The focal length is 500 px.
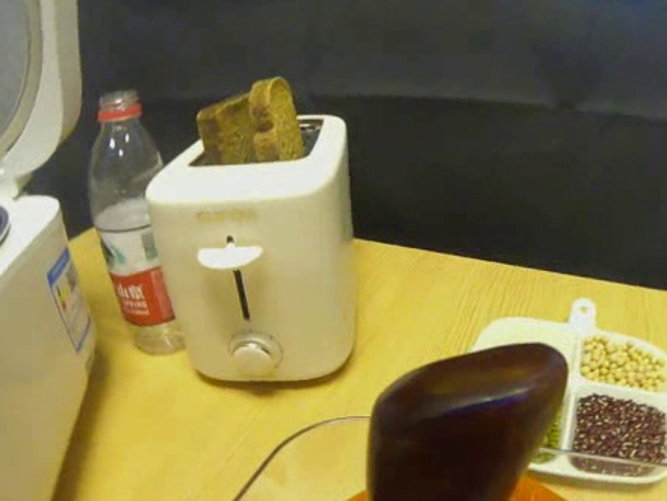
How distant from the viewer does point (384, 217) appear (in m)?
0.575

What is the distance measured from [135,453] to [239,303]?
0.134 metres

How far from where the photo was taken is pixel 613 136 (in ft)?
1.445

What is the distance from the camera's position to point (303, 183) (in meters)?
0.253

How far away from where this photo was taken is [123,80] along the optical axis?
0.622 metres

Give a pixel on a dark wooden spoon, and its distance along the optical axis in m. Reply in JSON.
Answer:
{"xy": [456, 457], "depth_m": 0.063}

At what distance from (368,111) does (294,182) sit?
308 millimetres

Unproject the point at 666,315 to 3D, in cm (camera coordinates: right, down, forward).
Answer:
(29.6, 6.6, 36.3)

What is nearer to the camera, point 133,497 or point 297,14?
point 133,497

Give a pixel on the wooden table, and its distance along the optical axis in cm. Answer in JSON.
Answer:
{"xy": [413, 306], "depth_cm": 41.2}

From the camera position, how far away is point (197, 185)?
26.2cm

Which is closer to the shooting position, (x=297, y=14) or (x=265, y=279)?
(x=265, y=279)

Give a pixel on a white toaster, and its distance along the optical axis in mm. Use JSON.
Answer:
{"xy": [254, 245], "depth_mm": 259}

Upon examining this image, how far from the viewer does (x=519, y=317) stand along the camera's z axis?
1.261ft

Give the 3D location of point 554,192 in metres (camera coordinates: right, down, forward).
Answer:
(0.237, -0.074, 0.490)

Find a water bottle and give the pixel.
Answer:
(129, 223)

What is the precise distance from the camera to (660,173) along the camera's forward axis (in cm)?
43.3

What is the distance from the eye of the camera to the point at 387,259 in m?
0.492

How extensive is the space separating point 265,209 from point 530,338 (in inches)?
8.82

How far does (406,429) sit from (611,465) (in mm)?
240

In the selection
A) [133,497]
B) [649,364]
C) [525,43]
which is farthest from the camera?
[525,43]
